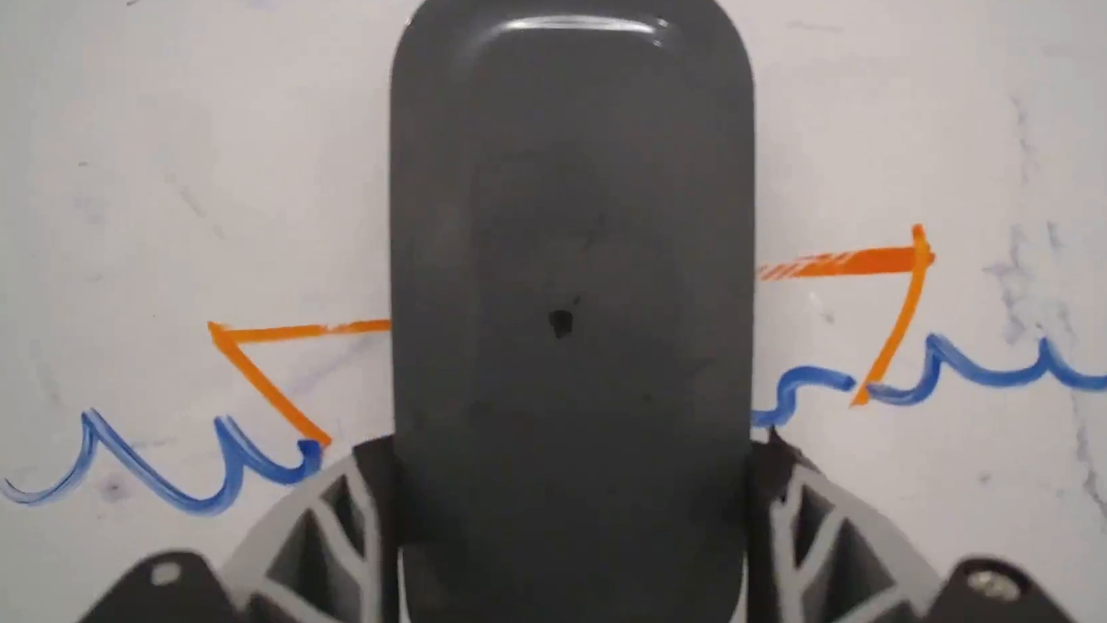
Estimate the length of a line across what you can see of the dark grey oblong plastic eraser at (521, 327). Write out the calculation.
True size: about 5.8 cm
Edges: (392, 327), (752, 327)
Size in the image = 752 - 392 = 360 px
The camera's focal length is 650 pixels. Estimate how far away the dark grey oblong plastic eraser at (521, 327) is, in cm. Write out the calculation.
Depth = focal length * true size / size in the image = 650 * 5.8 / 360 = 10.5 cm
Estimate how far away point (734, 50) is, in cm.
10.3
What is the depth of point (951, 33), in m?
0.123
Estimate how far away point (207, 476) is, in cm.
13.0
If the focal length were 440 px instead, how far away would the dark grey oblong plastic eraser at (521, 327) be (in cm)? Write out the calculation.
Depth = focal length * true size / size in the image = 440 * 5.8 / 360 = 7.1 cm
